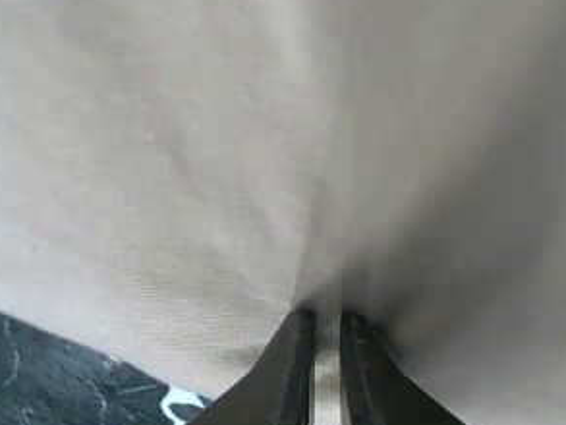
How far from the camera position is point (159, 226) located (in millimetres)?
154

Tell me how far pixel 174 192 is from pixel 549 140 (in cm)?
7.1

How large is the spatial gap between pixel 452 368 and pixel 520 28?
0.213 feet

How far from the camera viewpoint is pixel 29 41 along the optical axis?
14.7cm

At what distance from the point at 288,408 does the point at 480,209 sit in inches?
1.96

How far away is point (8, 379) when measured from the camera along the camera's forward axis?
0.856ft

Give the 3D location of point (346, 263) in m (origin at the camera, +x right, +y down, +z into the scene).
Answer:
(0.012, 0.010, 0.142)

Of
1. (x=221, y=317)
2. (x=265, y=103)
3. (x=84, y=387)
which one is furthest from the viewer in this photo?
(x=84, y=387)

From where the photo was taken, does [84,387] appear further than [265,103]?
Yes

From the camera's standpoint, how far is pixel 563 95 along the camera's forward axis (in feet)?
0.369

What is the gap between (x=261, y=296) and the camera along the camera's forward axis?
15.4 cm

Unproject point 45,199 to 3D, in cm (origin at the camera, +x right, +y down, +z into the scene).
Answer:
(-4.9, -0.3, 16.2)

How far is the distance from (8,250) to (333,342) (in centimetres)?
7.6

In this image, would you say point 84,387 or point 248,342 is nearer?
point 248,342

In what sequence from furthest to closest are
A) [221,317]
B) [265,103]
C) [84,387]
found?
[84,387]
[221,317]
[265,103]

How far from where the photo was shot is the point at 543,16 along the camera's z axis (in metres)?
0.109

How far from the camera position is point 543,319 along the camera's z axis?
0.130m

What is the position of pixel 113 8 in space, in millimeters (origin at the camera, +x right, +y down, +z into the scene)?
(-30, -36, 137)

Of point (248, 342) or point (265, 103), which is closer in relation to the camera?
point (265, 103)

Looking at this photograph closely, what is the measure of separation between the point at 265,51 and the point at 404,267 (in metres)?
0.046

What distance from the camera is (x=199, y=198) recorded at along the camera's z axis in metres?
0.148

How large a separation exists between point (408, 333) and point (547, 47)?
60mm

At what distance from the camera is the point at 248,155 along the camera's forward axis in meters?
0.140
